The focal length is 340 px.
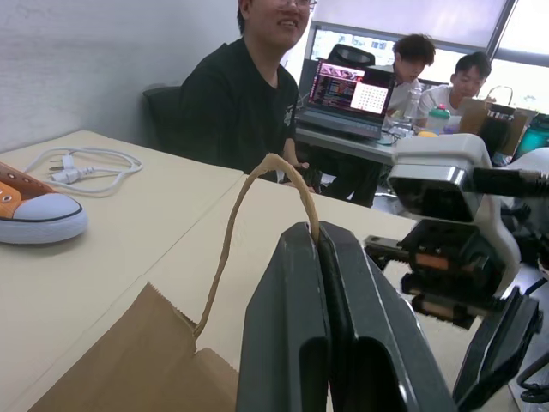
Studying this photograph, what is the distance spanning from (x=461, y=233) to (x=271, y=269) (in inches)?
6.09

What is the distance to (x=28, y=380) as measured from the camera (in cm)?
25.5

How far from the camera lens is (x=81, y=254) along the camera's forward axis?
0.399 metres

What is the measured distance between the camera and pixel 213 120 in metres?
0.901

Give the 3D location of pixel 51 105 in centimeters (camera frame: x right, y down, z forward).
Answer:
(-47.3, -21.6, 71.0)

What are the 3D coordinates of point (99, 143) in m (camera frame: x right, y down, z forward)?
(-0.366, -0.133, 0.705)

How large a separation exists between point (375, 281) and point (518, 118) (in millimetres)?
1300

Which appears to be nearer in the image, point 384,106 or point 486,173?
point 486,173

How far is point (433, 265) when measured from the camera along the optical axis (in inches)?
7.69

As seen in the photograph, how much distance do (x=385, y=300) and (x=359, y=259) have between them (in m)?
0.011

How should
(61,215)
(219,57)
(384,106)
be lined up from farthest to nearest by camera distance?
(384,106) > (219,57) > (61,215)

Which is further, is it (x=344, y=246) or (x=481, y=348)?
(x=481, y=348)

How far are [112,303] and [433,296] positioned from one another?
0.299 m

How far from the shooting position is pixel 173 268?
16.21 inches

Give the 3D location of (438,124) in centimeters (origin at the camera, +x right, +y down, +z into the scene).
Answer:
(64.4, -32.7, 132.1)

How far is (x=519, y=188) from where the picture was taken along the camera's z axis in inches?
6.21

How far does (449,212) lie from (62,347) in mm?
317

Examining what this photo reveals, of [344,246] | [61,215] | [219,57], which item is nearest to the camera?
[344,246]

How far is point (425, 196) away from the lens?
0.179m

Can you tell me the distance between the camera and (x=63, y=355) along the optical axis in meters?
0.278

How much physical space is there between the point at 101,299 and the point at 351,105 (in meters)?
1.196

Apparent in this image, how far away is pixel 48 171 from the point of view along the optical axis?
1.911 ft

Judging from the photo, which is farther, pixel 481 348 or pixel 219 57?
pixel 219 57
